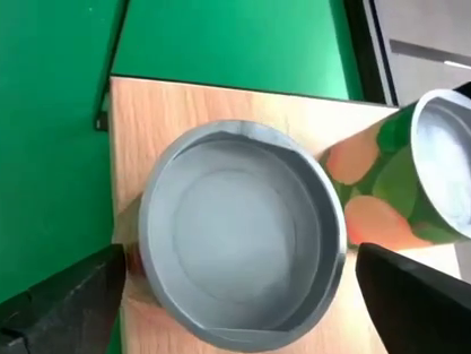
Where along the depth axis is the round can located at (x=236, y=253), counting from the camera? (Unit: inches) A rough figure will do. Format: JSON
Answer: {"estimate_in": 4}
Can I get the width of the round can located at (x=236, y=253)? (Unit: inches) A rough figure will do. Format: JSON
Answer: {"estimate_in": 2}
